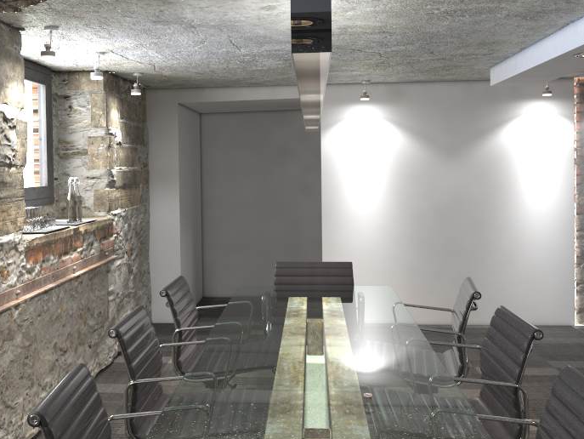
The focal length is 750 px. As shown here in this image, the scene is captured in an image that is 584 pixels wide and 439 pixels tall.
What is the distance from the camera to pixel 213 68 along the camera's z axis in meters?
5.46

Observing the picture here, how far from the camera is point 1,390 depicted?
11.5 ft

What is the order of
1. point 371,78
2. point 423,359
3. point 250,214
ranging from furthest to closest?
1. point 250,214
2. point 371,78
3. point 423,359

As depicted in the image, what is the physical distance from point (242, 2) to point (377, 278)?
13.0 ft

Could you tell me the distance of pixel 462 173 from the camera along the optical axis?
22.1 ft

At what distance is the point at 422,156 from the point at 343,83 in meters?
0.96

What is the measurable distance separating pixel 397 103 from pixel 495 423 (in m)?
4.17

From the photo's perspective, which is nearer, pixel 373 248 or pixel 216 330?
pixel 216 330

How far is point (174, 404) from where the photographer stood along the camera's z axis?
229 centimetres

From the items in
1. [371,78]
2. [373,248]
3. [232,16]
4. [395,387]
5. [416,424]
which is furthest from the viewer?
[373,248]

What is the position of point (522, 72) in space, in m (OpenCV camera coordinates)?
(1.50, -0.96, 5.02)

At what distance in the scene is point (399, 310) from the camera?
378cm

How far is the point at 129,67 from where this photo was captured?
5.30 meters

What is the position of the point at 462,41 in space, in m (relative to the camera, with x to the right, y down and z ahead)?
(1.00, -1.06, 4.52)

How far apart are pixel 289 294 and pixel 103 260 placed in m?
1.60

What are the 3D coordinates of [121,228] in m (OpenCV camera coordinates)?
(-1.33, 0.07, 5.81)

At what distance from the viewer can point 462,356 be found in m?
3.57

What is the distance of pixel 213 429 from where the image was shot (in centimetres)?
208

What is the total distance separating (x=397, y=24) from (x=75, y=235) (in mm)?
2317

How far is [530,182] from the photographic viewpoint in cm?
673

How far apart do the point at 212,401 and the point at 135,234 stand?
4150mm

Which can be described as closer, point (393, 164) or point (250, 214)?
point (393, 164)

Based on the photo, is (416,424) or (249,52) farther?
(249,52)
